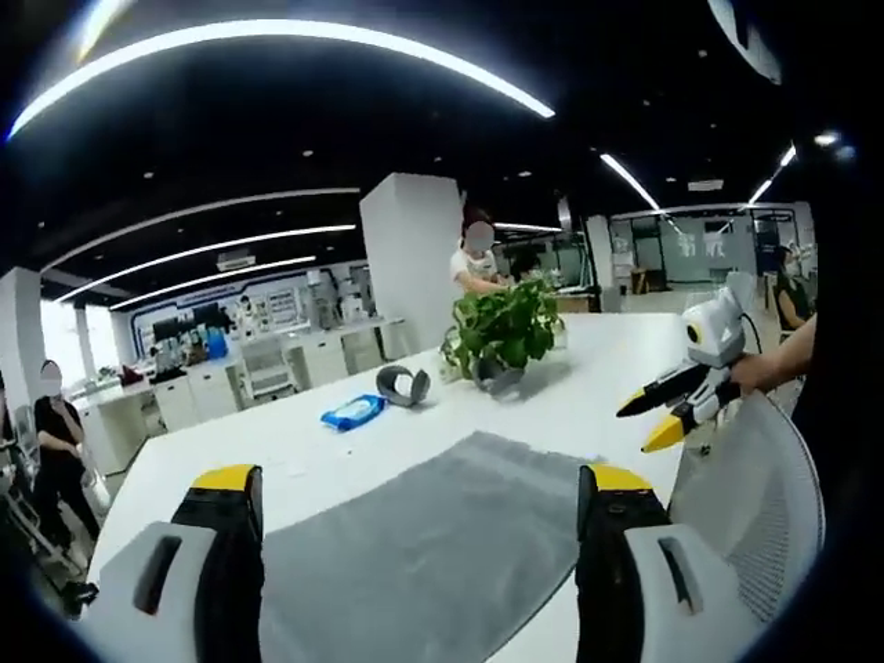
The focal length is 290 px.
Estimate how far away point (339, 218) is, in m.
4.77
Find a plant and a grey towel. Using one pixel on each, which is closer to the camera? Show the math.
Plant: pixel (507, 325), depth ≈ 78.9 cm
Grey towel: pixel (428, 569), depth ≈ 27.4 cm
Depths: 27.4 < 78.9
Closer to the camera: grey towel
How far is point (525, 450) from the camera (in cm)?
50.2
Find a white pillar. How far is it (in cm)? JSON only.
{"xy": [412, 213], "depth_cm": 347.5}
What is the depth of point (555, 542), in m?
0.28
